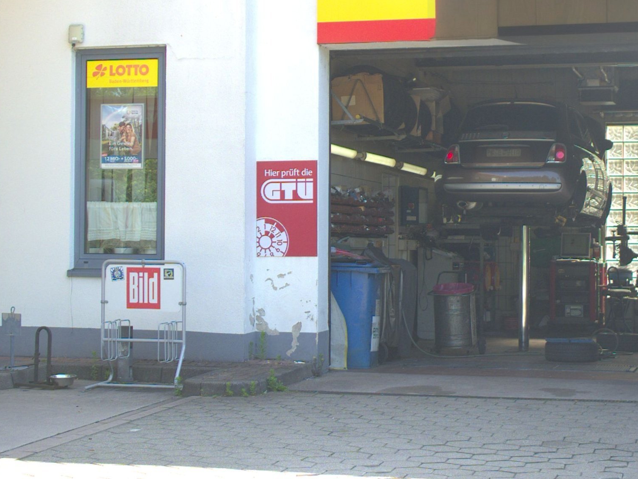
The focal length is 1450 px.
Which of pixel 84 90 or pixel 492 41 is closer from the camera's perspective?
pixel 492 41

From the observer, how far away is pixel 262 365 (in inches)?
527

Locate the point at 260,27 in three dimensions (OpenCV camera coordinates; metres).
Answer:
(-0.55, -1.97, 13.58)

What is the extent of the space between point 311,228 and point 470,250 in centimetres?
672

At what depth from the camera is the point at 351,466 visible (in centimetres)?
884

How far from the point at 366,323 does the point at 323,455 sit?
5.12 metres

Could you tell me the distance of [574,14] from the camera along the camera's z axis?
12.9 metres

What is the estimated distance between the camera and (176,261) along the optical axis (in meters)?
13.7

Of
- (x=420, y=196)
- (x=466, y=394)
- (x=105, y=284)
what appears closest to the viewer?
(x=466, y=394)

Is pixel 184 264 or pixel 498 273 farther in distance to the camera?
pixel 498 273

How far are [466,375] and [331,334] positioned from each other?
1.36m

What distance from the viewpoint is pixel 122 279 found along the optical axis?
1278 cm

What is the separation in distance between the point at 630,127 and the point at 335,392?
10674 mm

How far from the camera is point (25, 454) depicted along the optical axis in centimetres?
940

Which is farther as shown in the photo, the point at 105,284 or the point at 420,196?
the point at 420,196

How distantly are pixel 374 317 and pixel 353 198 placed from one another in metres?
1.45

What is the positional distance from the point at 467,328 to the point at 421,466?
727cm

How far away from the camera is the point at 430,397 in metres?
12.3

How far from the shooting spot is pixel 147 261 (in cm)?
1387

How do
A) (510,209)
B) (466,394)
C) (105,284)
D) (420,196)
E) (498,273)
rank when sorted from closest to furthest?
1. (466,394)
2. (105,284)
3. (510,209)
4. (420,196)
5. (498,273)

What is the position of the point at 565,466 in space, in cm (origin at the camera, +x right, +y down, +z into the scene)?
(151, 139, 892)

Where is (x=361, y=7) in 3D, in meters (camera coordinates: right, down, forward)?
(0.40, -2.14, 13.48)

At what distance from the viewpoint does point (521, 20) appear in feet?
42.9
